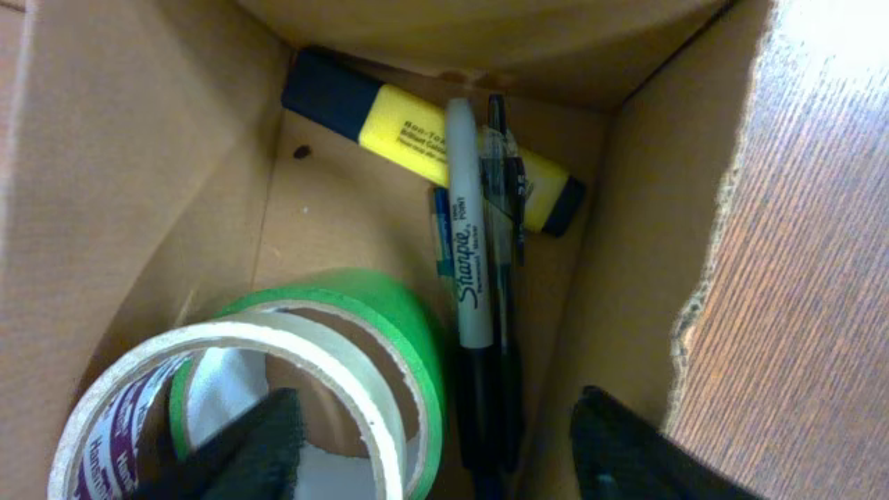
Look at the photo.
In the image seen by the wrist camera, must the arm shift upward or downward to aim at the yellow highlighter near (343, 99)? up
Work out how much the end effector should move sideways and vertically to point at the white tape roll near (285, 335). left by 1.5 inches / up by 0.2 inches
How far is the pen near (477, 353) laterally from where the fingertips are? right by 0.5 inches
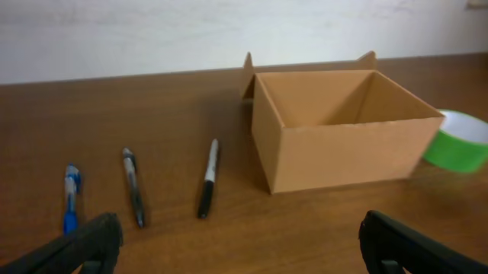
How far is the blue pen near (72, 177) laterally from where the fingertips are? left by 8.5 inches
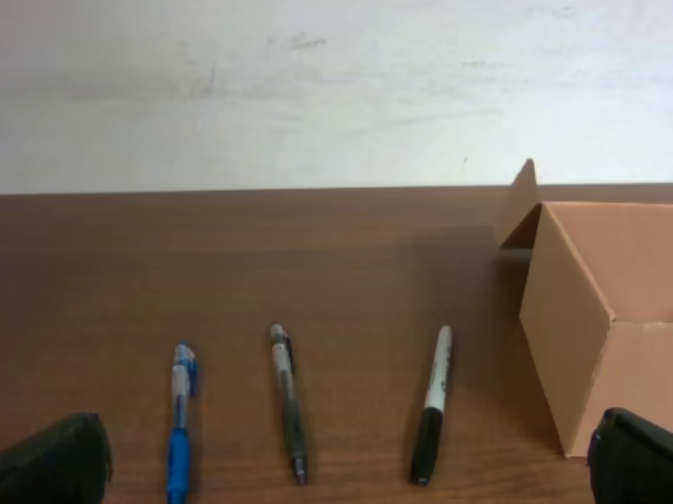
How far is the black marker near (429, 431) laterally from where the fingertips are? right by 1.7 inches
